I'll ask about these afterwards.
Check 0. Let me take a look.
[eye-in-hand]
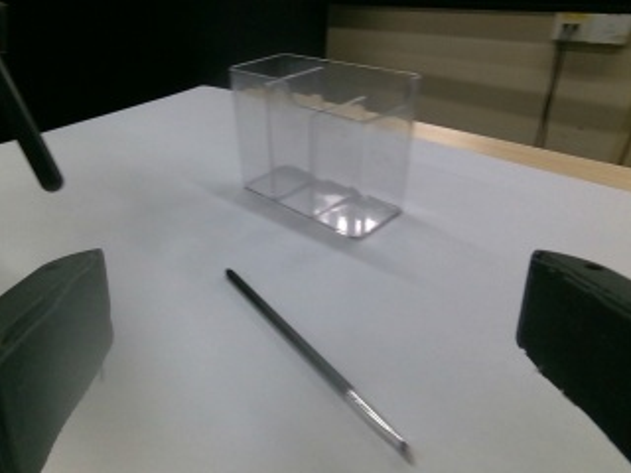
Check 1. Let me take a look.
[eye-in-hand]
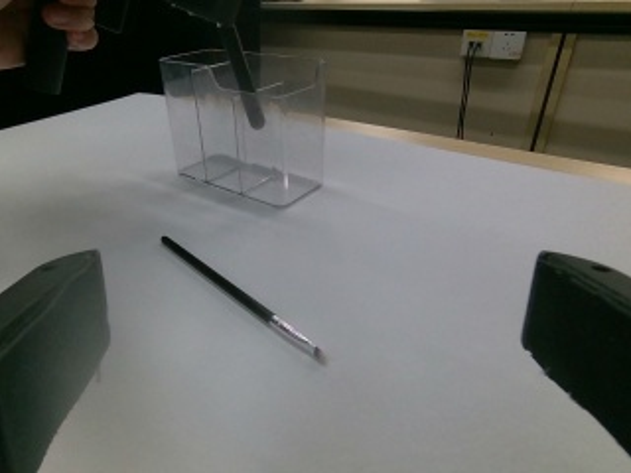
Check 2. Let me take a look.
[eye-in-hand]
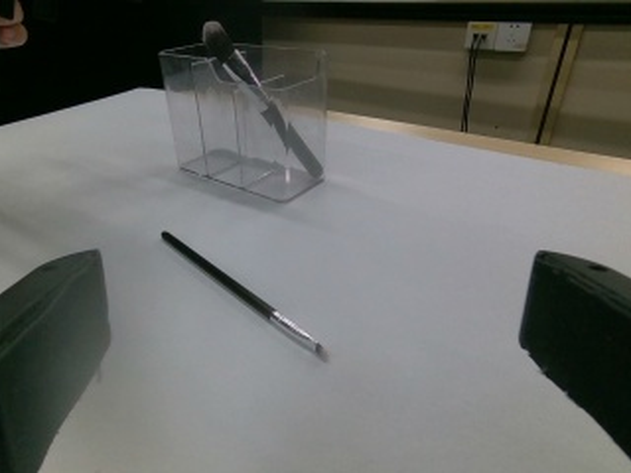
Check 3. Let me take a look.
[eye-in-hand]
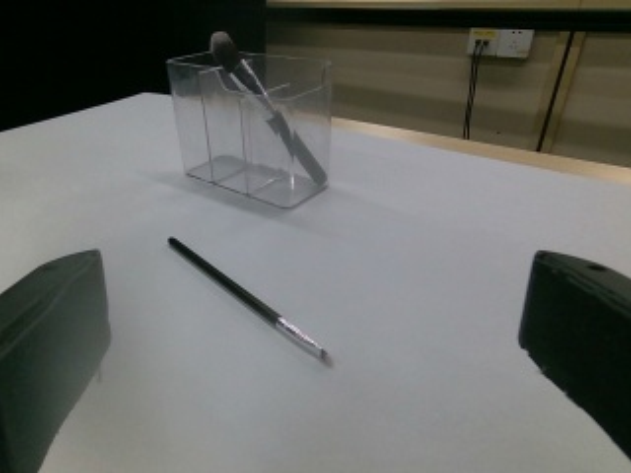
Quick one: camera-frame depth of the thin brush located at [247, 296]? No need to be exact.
24 centimetres
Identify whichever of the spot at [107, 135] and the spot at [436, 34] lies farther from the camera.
the spot at [436, 34]
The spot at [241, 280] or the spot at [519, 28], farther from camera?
the spot at [519, 28]
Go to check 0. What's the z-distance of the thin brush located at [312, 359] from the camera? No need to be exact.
21 centimetres
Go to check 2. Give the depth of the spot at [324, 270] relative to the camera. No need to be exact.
25 centimetres
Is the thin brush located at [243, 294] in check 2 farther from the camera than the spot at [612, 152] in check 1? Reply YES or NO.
NO
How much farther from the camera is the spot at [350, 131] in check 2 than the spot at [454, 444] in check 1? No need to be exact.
29 centimetres
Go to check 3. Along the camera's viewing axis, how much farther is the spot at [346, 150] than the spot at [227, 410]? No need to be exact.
26 centimetres
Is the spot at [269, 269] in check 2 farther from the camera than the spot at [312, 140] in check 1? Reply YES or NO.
NO
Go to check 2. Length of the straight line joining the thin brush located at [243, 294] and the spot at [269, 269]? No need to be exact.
3 centimetres
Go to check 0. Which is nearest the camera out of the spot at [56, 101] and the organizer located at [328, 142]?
the organizer located at [328, 142]
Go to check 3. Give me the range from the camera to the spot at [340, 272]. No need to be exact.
26 centimetres
